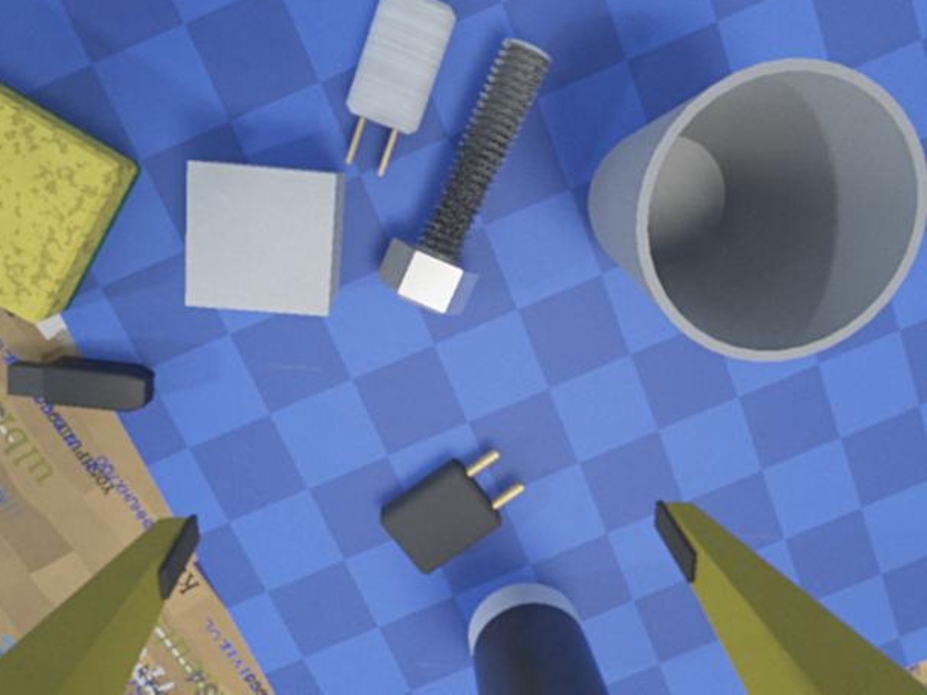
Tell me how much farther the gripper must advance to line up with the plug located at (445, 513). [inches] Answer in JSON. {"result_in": 6.7}
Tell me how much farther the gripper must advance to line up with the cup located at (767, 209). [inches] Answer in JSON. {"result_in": 6.4}
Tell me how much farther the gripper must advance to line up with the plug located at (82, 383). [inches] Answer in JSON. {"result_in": 6.5}
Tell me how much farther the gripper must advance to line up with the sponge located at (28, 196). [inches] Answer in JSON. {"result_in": 6.3}
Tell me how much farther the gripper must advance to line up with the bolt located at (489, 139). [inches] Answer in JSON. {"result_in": 6.7}
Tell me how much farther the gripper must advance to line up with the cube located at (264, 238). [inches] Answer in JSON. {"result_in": 5.5}
